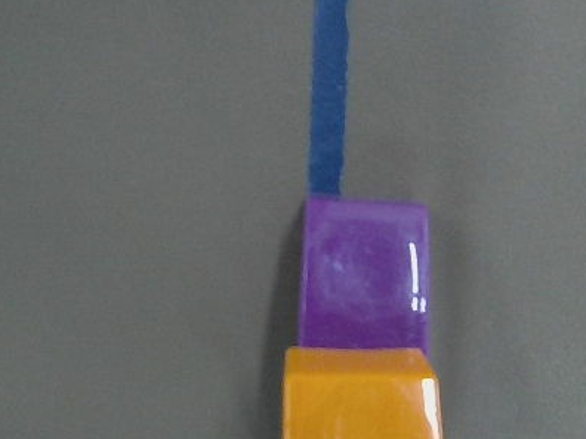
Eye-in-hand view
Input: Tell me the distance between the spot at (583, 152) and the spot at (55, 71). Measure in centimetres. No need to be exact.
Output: 15
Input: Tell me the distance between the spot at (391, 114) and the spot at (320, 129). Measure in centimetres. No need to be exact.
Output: 2
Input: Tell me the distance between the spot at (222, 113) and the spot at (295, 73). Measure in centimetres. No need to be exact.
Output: 2
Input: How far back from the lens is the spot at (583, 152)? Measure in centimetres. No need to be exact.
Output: 19
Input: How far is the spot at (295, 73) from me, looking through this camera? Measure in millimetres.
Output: 187
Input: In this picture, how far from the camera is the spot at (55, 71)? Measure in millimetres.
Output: 190
